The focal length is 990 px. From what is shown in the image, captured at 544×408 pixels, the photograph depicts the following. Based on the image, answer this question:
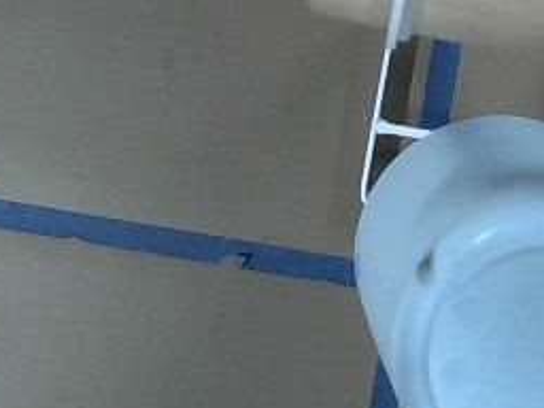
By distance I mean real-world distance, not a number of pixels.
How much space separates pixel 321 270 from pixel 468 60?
3.44 inches

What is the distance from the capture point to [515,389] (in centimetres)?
17.9

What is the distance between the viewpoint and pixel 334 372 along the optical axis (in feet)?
1.138

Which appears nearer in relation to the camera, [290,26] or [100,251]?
[290,26]

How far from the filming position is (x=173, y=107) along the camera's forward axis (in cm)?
34.0

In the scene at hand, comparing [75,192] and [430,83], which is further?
[75,192]

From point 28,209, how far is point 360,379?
12.7cm

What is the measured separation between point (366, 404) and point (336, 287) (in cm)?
4.3

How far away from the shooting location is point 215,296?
0.349m

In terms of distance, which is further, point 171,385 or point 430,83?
point 171,385

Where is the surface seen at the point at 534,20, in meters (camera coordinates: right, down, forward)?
(0.042, -0.029, 0.153)

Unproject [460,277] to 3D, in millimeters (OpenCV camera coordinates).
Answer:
(34, 13, 176)

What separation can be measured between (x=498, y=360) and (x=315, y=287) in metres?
0.167

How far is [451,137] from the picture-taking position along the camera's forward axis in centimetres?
23.4

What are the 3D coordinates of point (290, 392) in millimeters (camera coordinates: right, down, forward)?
(7, 65, 350)

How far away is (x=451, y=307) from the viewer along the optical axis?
17.7 cm

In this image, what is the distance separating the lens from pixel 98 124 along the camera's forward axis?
345mm

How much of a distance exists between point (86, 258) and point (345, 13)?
21.3cm

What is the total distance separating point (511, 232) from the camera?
0.175 meters

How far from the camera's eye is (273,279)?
1.131 feet
